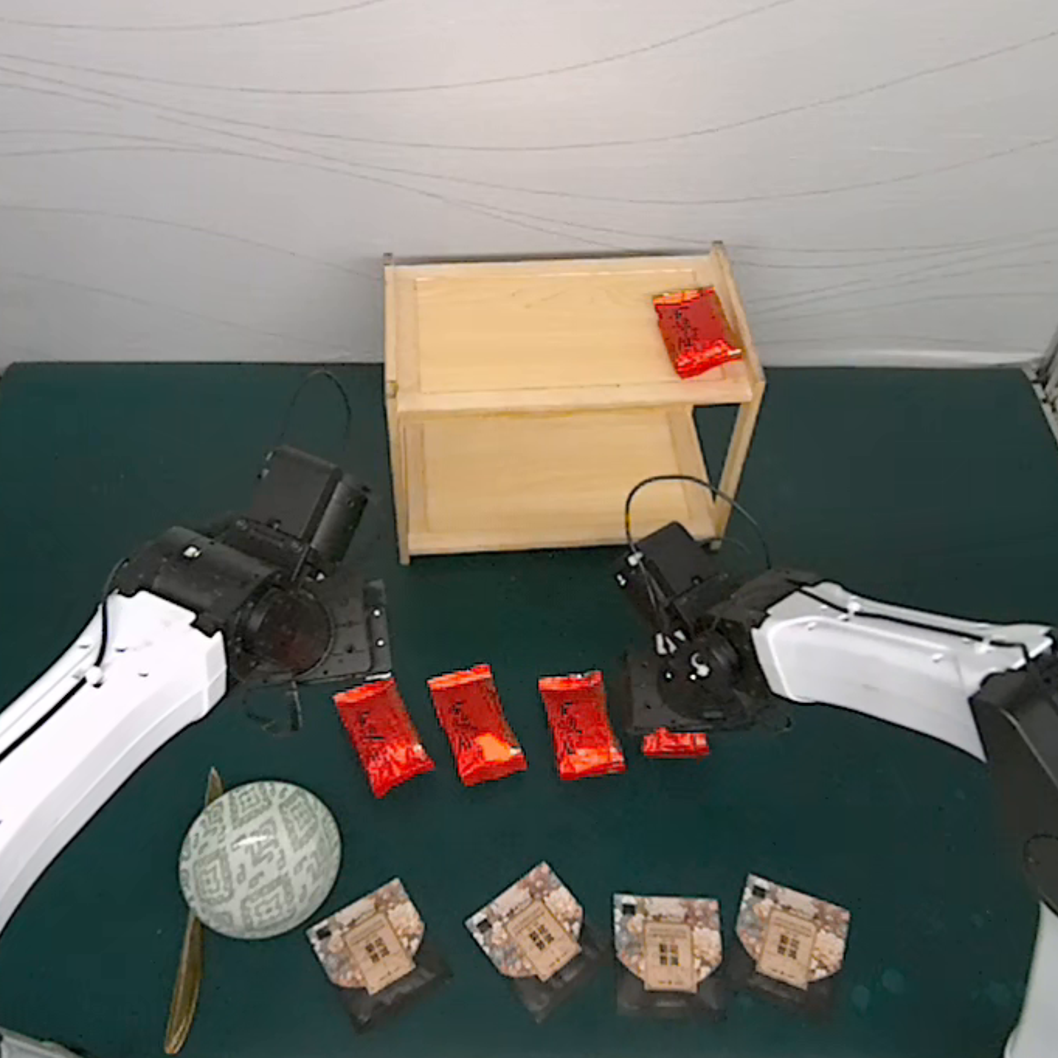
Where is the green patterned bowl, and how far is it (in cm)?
(258, 861), 88.3 cm
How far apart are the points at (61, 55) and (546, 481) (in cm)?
58.4
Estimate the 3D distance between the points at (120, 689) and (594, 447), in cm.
69.4
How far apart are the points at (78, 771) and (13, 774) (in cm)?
2.6
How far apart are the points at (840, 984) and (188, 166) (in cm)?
88.6
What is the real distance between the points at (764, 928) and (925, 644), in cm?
36.6
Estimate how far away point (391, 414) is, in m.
0.920
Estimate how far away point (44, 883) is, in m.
0.492
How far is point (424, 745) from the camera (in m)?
0.934
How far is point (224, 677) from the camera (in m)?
0.572
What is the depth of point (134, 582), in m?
0.568
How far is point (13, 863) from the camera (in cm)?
46.1
